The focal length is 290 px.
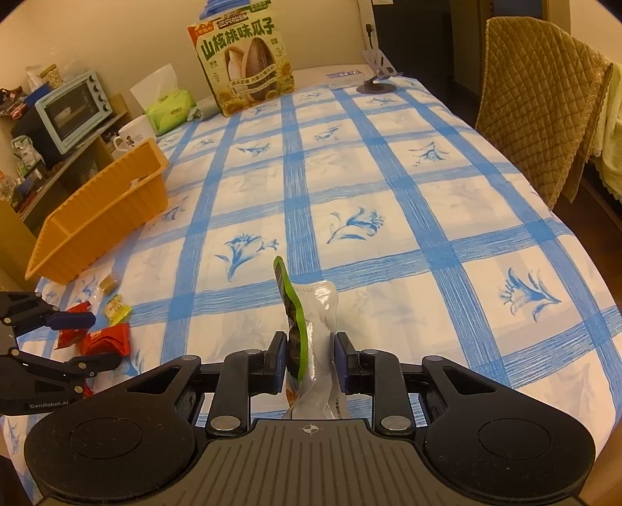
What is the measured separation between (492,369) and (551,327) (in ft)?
0.219

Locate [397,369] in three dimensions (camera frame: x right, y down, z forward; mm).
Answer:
(26, 30, 81)

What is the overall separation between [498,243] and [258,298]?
0.221 m

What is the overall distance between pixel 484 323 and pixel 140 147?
57.5cm

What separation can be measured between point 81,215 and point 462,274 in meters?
0.606

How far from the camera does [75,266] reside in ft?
1.054

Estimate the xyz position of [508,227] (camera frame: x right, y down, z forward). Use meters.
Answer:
(0.192, -0.040, 0.233)

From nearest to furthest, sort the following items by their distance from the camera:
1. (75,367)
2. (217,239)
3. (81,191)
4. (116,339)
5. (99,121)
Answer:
(75,367)
(116,339)
(217,239)
(81,191)
(99,121)

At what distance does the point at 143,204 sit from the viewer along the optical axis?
1.128ft

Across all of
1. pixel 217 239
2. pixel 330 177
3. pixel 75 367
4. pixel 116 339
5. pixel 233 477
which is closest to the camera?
pixel 233 477

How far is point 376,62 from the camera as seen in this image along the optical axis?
47.7cm

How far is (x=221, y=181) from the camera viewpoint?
0.384 m

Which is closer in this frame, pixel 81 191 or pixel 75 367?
pixel 75 367

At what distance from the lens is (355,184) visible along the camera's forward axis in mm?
316

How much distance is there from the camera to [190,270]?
28.1 centimetres

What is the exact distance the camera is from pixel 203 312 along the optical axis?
0.244 m

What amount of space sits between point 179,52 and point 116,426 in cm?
150.1

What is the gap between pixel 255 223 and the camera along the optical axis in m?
0.306

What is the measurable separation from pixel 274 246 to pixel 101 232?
25.8 cm

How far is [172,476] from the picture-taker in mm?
38

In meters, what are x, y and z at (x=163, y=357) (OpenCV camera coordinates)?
(-0.128, 0.077, 0.221)

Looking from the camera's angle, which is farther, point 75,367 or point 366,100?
point 366,100

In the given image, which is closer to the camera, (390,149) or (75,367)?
(75,367)
